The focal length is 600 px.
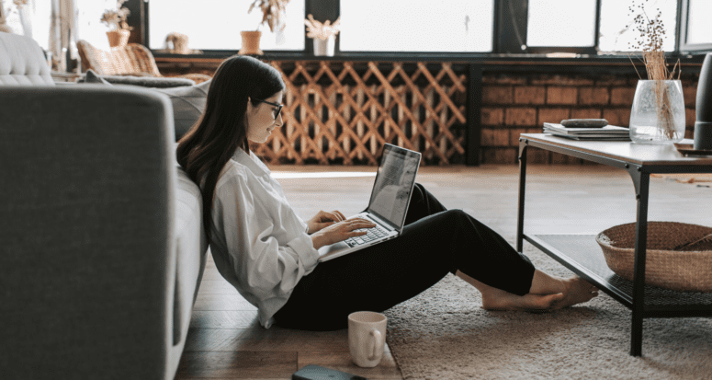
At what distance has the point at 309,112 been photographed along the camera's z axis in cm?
408

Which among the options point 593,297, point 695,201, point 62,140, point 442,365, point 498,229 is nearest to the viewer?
point 62,140

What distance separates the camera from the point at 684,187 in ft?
10.3

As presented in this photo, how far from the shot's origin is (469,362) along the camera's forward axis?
1.06m

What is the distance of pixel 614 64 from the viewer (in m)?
3.94

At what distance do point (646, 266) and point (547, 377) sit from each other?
32cm

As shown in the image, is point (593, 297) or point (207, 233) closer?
point (207, 233)

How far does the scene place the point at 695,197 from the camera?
2.83m

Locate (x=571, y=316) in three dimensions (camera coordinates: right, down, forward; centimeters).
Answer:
(46, 27, 127)

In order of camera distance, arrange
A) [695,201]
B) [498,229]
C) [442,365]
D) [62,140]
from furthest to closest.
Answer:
[695,201]
[498,229]
[442,365]
[62,140]

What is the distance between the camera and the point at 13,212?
2.07ft

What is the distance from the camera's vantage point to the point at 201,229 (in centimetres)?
99

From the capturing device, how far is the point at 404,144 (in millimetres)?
4137

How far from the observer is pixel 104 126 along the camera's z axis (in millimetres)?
633

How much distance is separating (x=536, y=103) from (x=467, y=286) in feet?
9.73

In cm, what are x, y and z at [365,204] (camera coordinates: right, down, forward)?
(4, 6, 257)

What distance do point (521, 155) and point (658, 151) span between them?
1.66 feet

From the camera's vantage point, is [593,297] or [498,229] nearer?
[593,297]

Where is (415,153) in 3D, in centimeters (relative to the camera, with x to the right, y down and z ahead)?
(12, -7, 115)

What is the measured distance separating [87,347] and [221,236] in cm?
40

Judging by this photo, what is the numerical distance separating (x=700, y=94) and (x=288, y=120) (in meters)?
3.09

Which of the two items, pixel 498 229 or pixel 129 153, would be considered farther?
pixel 498 229

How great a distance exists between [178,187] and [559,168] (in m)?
3.46
